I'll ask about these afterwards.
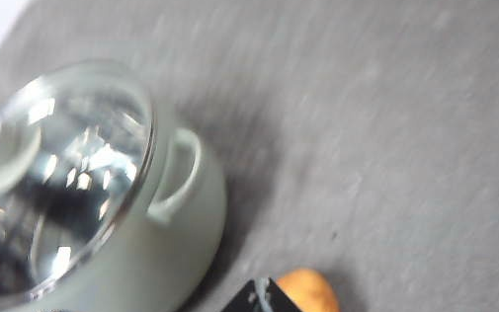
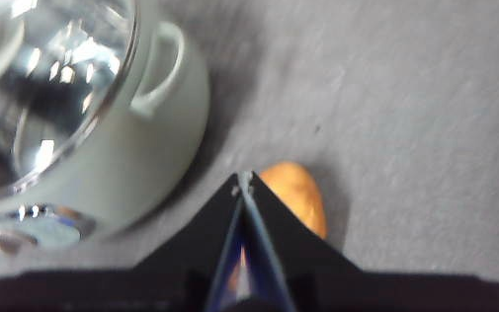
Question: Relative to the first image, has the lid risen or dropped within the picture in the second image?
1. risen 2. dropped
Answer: 1

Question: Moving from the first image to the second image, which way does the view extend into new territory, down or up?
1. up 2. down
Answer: 2

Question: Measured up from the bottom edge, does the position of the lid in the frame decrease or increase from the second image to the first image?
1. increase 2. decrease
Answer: 2

